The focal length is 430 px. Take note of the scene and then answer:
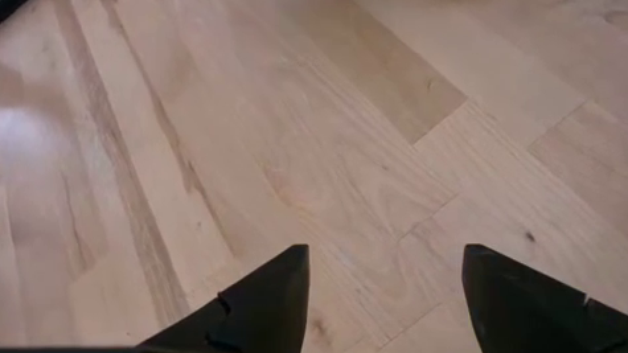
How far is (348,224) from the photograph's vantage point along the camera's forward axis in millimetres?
270

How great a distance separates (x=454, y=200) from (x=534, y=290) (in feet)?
0.58

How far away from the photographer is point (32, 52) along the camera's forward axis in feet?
1.77

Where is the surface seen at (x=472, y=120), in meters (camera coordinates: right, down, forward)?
(0.100, -0.035, 0.263)

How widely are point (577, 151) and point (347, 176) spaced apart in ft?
0.45

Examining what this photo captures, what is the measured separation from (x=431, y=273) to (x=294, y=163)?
12.5 cm

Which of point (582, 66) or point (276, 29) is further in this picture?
point (276, 29)

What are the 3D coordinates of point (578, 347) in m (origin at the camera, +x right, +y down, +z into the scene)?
(0.039, 0.025, 0.059)

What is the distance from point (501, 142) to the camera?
0.817 feet

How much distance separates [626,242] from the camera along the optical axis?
201 mm

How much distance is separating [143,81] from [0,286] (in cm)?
22.0

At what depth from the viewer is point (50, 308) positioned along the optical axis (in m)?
0.35

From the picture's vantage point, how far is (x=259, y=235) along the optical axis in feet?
0.97

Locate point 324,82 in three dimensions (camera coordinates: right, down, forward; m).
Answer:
(0.009, -0.071, 0.327)

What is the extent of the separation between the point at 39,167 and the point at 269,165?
0.27 meters

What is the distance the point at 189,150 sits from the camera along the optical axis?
0.36m

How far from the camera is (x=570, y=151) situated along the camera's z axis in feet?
0.75

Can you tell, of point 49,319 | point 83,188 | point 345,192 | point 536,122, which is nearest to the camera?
point 536,122

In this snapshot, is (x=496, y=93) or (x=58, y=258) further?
(x=58, y=258)

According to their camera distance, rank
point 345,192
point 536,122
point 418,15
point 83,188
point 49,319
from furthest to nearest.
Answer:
point 83,188 → point 49,319 → point 418,15 → point 345,192 → point 536,122

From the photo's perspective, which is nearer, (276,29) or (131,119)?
(276,29)

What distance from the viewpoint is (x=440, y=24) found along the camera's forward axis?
0.30 meters

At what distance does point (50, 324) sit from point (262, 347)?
35.1 cm
